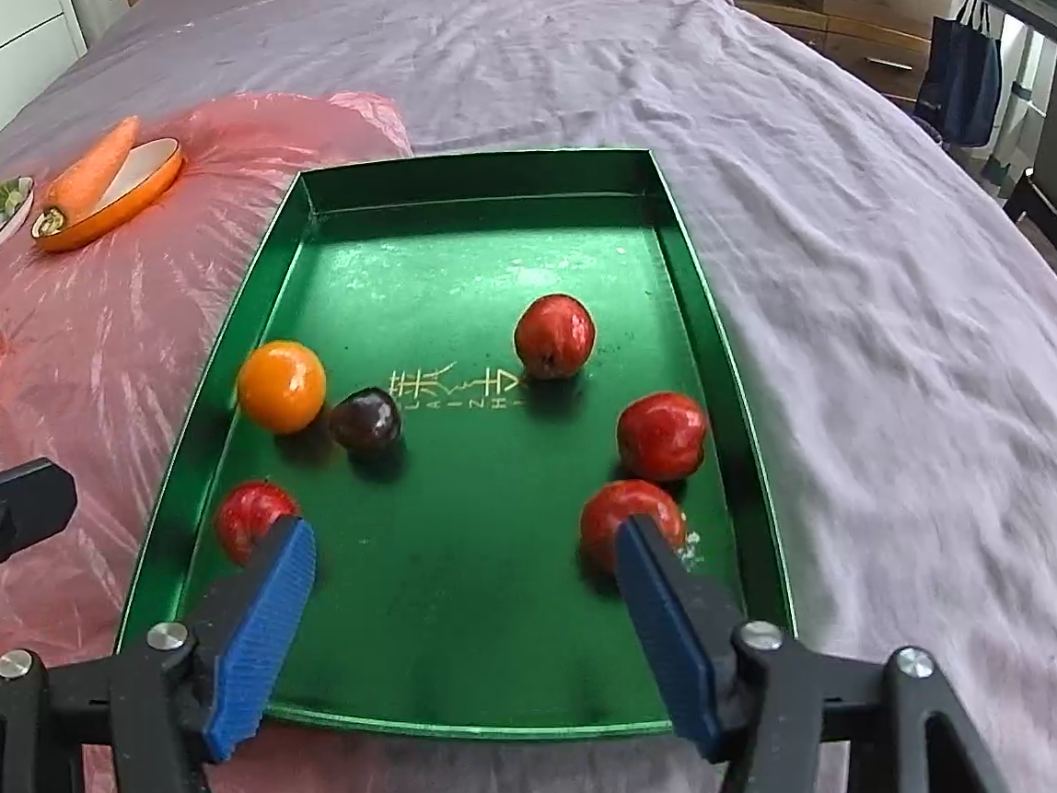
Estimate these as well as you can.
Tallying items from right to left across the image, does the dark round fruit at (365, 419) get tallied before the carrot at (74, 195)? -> yes
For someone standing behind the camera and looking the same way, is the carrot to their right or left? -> left
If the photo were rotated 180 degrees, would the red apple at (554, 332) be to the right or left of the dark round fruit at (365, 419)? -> left
